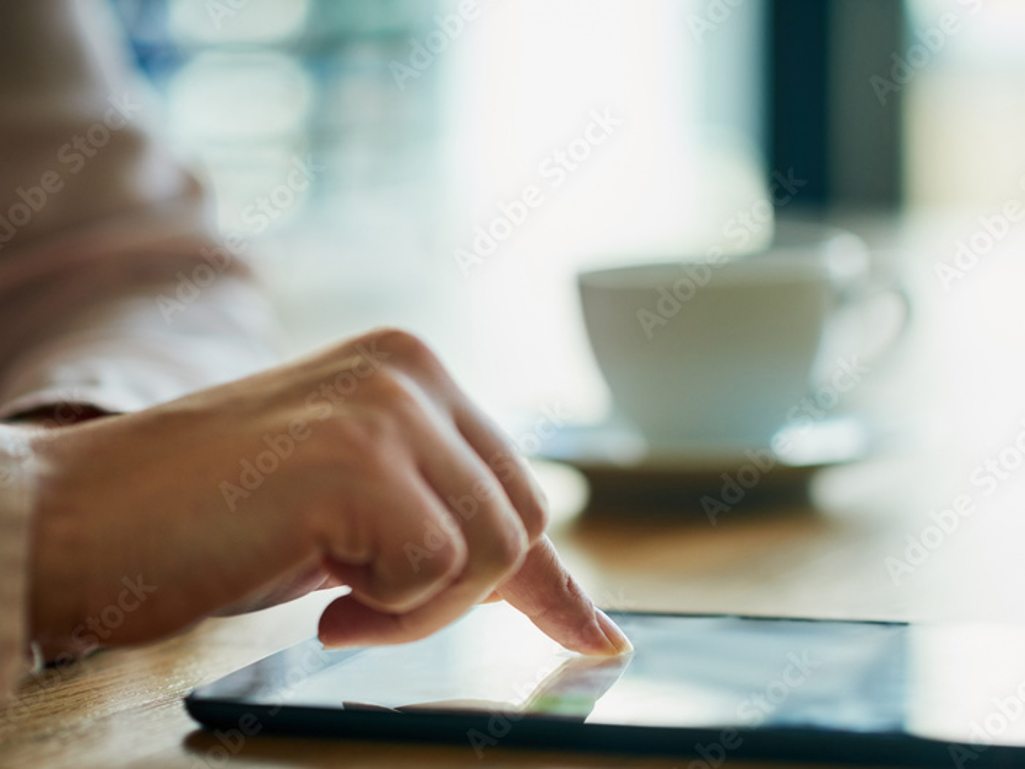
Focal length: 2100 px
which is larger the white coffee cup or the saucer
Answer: the saucer
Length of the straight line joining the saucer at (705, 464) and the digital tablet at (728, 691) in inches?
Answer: 11.4 inches
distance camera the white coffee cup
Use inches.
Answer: 32.5 inches
